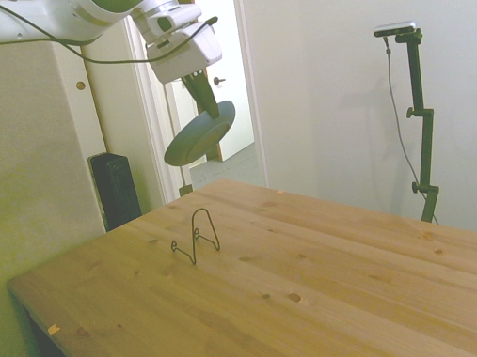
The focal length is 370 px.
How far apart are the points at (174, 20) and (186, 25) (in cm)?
2.3
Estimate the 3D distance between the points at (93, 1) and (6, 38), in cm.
13.3
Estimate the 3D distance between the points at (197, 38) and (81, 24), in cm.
18.3
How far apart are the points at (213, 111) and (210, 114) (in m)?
0.008
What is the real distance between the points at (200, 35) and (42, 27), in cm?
24.4
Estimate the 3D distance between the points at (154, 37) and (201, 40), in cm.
9.4
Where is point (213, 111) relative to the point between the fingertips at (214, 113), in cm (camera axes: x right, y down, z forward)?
0.0, -0.3, -1.2
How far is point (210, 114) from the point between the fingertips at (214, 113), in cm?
1.3
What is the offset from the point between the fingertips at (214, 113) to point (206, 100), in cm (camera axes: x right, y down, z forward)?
-1.0, -2.2, -2.6
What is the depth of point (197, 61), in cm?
64.4
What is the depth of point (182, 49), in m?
0.657
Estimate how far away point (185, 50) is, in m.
0.647
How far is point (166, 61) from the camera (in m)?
0.707
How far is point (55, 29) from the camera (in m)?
0.598
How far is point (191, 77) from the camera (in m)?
0.697
